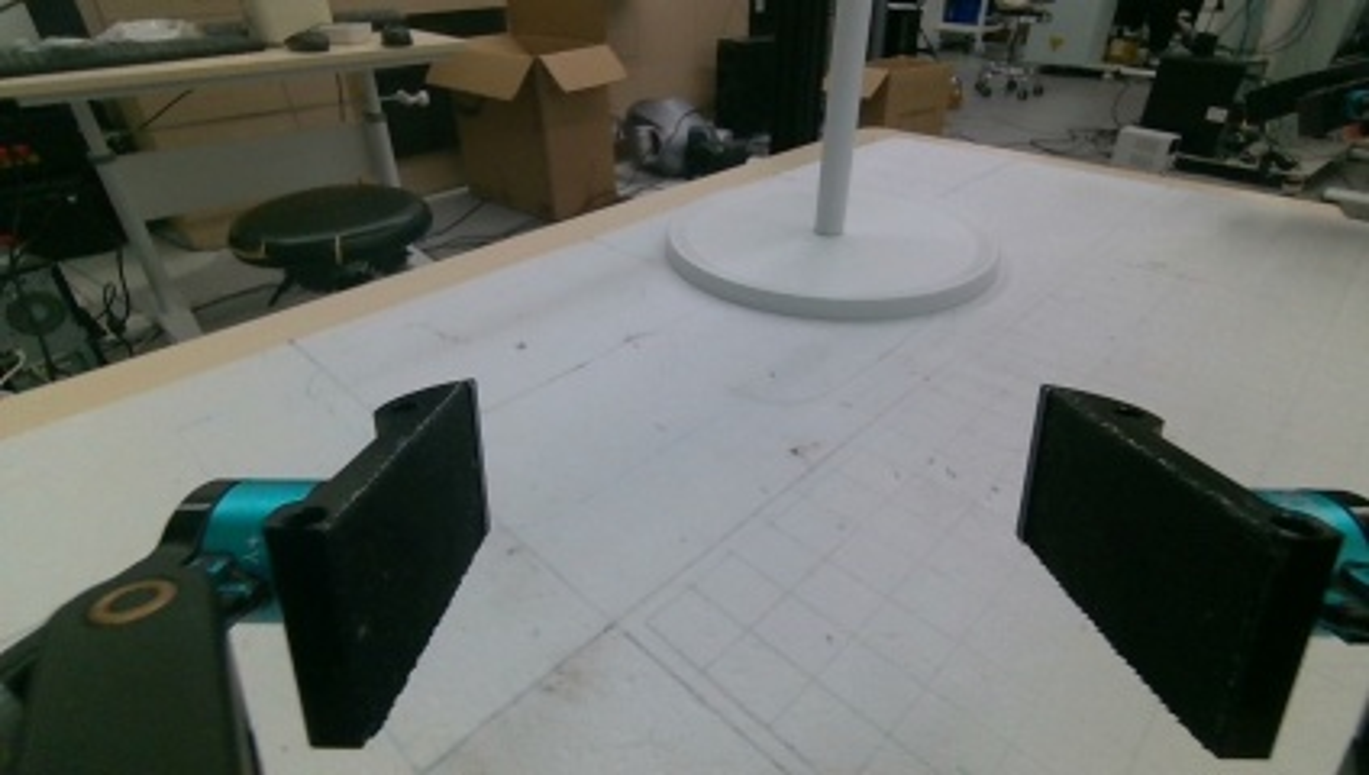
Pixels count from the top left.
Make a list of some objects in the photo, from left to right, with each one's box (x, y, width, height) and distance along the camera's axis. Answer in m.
- white desk: [0, 139, 1369, 636]; 0.243 m
- white desk: [0, 32, 462, 307]; 1.552 m
- computer keyboard: [0, 36, 265, 42]; 1.216 m
- brown cardboard box: [116, 74, 246, 58]; 1.805 m
- black round stool: [229, 184, 204, 123]; 1.069 m
- brown cardboard box: [426, 0, 200, 220]; 2.170 m
- white round base stand: [668, 184, 330, 136]; 0.441 m
- brown cardboard box: [859, 58, 93, 78]; 2.786 m

